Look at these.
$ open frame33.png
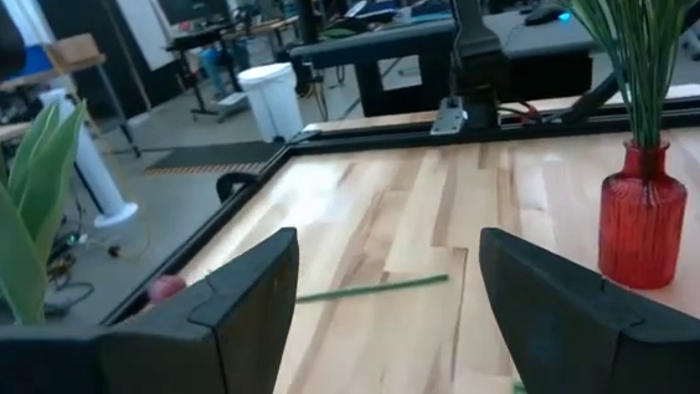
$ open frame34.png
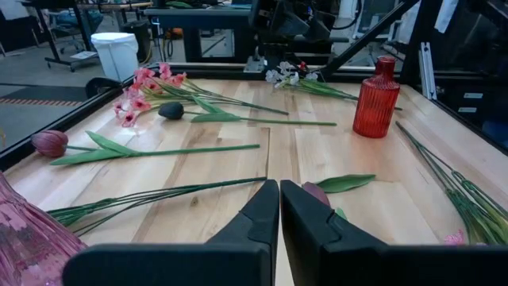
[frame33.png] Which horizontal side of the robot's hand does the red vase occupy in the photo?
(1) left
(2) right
(2)
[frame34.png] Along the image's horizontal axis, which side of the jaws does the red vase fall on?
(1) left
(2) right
(2)
